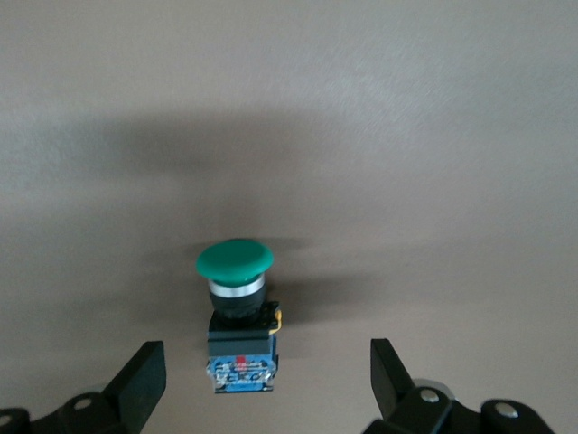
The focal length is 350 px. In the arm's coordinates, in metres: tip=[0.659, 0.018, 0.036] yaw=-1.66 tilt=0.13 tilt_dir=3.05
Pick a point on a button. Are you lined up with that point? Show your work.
Button: at (237, 307)
Going straight down, the gripper lands at: (269, 325)
Gap right in the image: about -0.016 m
Gap up in the image: about 0.013 m
Image right, in the arm's axes = (cos(yaw), sin(yaw)) = (cos(-1.66), sin(-1.66)) = (-0.089, -0.996)
Image up, in the arm's axes = (-sin(yaw), cos(yaw)) = (0.996, -0.089)
Move = gap right * image right + gap up * image up = -0.016 * (-0.089, -0.996) + 0.013 * (0.996, -0.089) = (0.014, 0.015) m
Goal = tip + move = (0.659, 0.018) + (0.014, 0.015) = (0.673, 0.033) m
Length of the move = sqrt(0.014^2 + 0.015^2) = 0.021 m
Lined up (within 0.02 m)? 0.021 >= 0.02, so no
